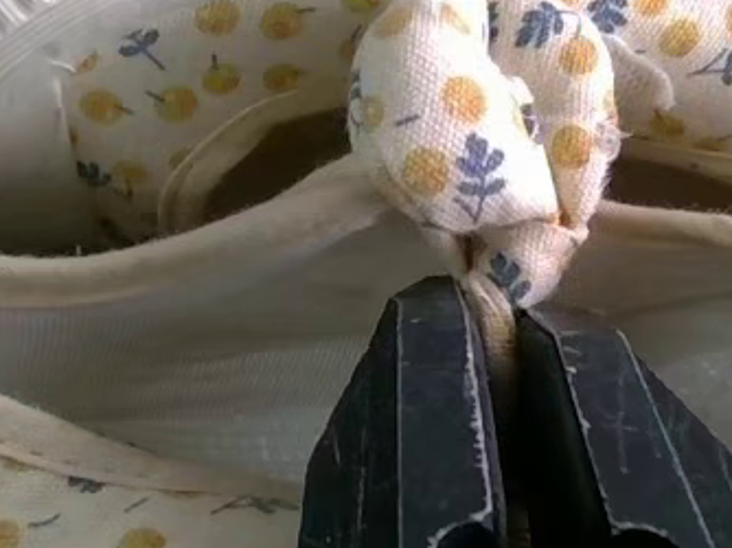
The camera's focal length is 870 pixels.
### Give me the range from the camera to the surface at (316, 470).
Roughly 7.5 cm.

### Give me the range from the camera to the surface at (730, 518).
Roughly 6.4 cm.

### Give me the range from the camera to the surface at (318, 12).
Roughly 11.9 cm.

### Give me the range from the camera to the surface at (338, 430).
Roughly 7.9 cm.

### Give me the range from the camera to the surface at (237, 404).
Roughly 13.6 cm.

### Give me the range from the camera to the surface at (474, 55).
Roughly 10.8 cm.

